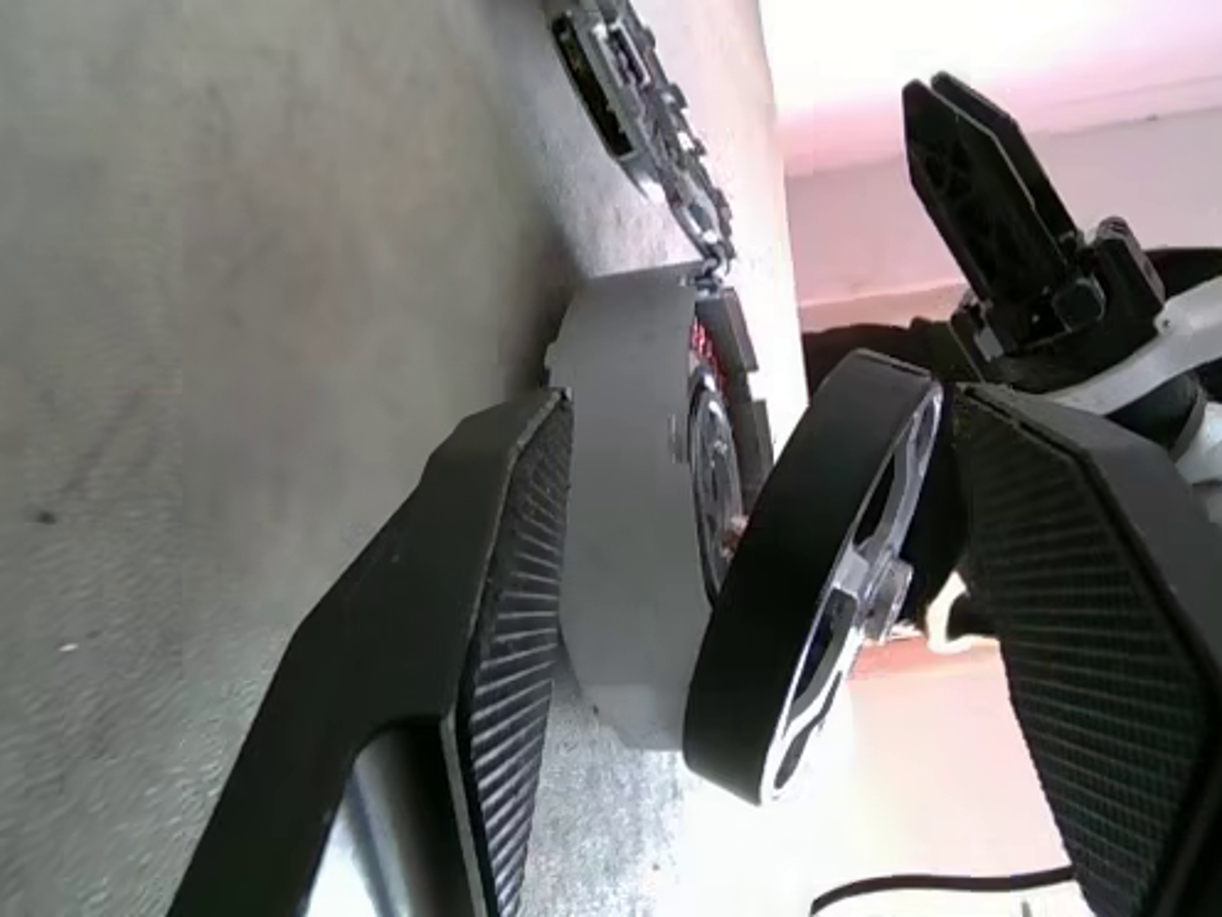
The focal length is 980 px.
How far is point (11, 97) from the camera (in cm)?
7.9
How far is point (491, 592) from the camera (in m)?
0.077
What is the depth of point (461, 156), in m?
0.161
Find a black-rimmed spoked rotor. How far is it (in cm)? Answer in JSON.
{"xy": [824, 587], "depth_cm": 14.7}
